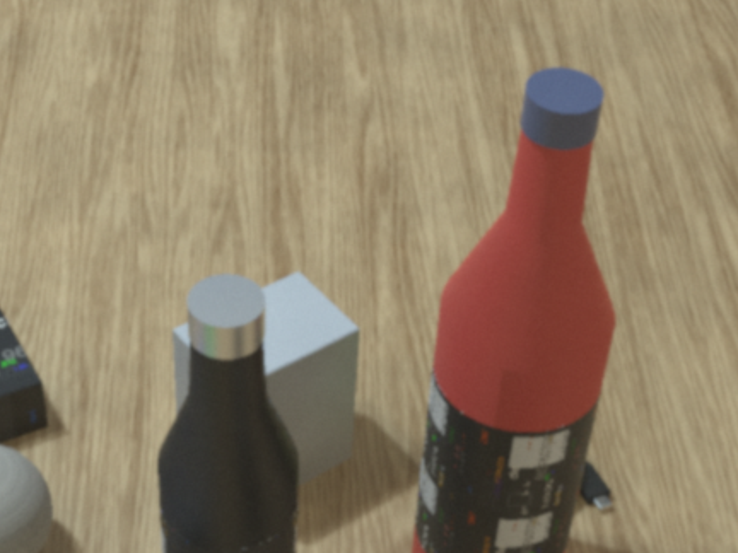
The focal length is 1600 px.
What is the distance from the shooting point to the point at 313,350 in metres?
0.79

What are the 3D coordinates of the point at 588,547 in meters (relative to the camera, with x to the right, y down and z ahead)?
(0.114, 0.141, 0.829)

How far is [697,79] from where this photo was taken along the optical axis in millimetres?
1152

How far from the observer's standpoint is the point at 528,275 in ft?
2.12

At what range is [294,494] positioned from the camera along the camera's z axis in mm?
679

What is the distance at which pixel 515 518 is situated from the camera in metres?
0.72

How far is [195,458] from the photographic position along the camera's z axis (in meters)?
0.65

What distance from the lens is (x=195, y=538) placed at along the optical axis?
0.67 metres

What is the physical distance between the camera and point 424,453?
0.74 m

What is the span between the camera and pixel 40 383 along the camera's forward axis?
0.85 m
